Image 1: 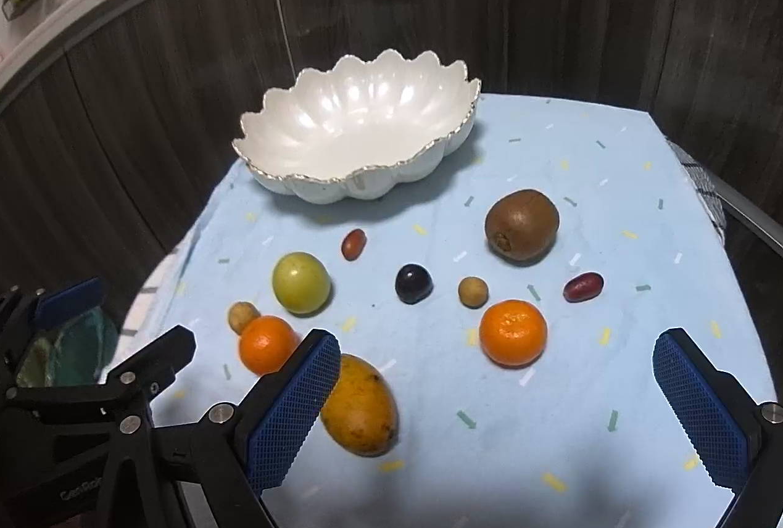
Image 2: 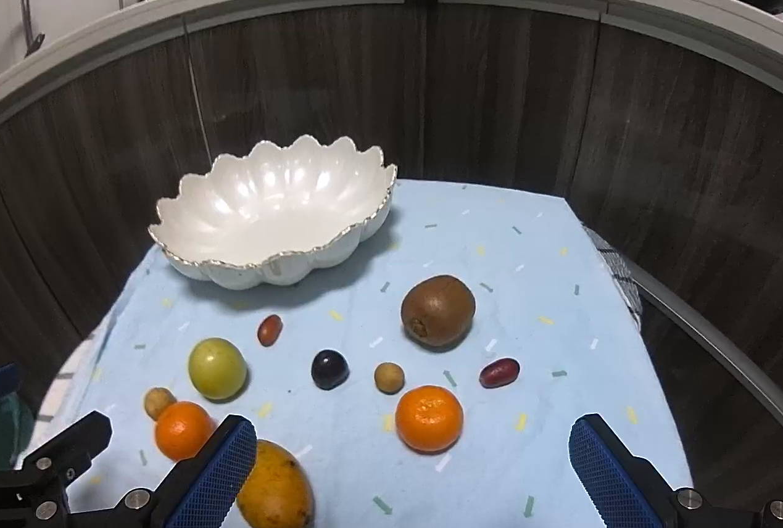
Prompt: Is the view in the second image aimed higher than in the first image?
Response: Yes.

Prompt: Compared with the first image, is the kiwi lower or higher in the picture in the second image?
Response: Lower.

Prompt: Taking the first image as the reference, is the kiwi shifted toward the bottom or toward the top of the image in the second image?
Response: Toward the bottom.

